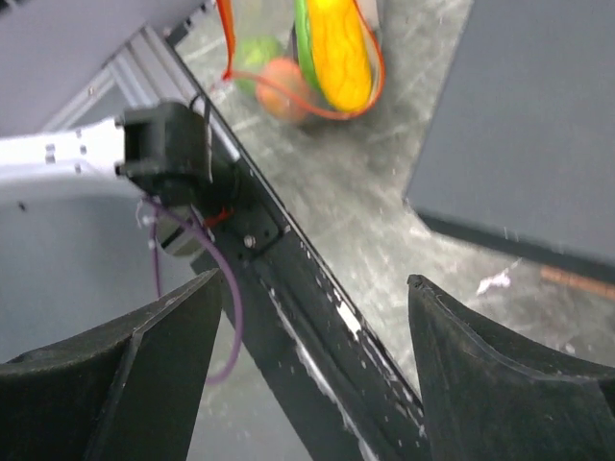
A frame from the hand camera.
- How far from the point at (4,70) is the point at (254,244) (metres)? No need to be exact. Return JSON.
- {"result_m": 0.42}
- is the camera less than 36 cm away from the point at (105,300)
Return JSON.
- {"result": false}
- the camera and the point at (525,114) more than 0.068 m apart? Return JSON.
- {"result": true}
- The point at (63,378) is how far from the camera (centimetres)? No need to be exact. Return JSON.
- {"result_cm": 6}
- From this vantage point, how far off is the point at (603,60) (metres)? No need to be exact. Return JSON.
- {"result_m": 0.12}
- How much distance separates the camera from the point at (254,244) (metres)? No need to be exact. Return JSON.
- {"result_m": 0.48}
